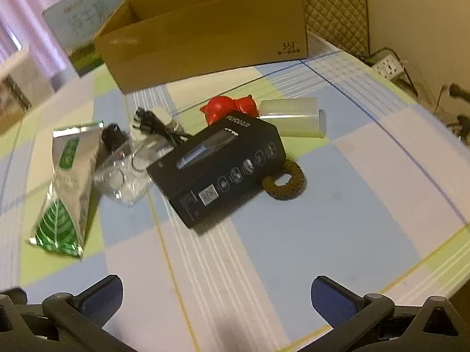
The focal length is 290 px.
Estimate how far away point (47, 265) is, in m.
0.323
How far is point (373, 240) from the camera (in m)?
0.244
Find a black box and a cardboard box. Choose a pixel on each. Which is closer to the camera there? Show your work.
Black box: pixel (225, 162), depth ≈ 26.1 cm
Cardboard box: pixel (233, 18), depth ≈ 35.8 cm
Compare the depths: 26.1 < 35.8
Closer: black box
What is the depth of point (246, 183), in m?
0.284
